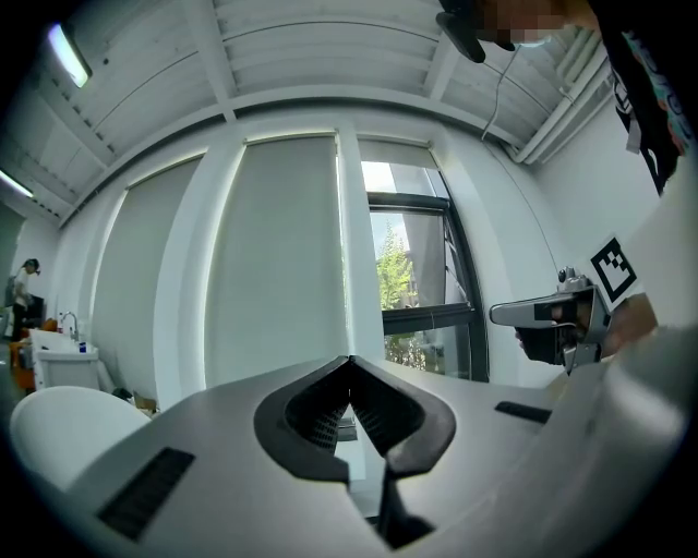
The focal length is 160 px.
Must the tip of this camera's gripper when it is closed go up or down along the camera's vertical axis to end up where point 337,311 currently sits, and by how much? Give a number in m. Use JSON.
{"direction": "down", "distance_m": 0.115}

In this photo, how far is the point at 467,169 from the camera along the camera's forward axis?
0.950m

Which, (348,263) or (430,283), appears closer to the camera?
(348,263)

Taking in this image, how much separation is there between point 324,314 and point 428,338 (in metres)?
0.893

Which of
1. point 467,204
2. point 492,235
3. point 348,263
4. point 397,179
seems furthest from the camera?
point 397,179

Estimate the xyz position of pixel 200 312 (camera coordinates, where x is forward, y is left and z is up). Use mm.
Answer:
(730, 830, -194)

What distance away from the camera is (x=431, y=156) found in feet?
4.107

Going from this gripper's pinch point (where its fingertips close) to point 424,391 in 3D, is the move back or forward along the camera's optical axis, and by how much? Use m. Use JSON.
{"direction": "back", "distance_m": 0.053}

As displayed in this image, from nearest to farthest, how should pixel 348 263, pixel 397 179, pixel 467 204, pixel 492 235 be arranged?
pixel 348 263 < pixel 492 235 < pixel 467 204 < pixel 397 179

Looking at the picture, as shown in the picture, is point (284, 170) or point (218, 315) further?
point (284, 170)

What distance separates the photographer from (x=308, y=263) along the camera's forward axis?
866 mm

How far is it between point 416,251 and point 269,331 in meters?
1.124

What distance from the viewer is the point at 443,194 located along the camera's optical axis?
1.207 meters

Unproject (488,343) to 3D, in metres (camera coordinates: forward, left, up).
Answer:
(0.862, -0.933, -0.443)

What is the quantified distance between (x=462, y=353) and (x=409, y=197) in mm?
1282

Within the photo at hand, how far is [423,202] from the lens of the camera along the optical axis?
1.153 metres

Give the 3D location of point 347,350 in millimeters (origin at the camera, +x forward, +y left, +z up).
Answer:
(774, 4, -360)

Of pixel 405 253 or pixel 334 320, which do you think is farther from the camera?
pixel 405 253

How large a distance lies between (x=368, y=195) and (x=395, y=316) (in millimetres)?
859

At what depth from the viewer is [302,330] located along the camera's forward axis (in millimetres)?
780

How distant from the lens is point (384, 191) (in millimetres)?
1179

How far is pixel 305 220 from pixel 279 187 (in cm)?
34.1

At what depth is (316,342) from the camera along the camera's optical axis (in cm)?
77.2

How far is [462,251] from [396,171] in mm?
903

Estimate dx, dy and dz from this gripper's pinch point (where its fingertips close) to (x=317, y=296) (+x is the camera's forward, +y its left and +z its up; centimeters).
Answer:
(71.7, 16.3, -4.5)

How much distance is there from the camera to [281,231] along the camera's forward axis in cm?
90.2

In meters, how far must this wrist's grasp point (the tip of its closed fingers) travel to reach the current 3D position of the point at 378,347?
0.543
